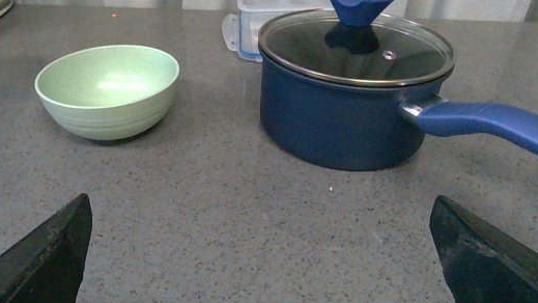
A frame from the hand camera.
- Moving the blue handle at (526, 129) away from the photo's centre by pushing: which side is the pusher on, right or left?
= left
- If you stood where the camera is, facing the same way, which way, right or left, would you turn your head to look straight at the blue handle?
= right
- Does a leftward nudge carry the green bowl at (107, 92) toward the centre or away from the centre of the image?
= away from the centre
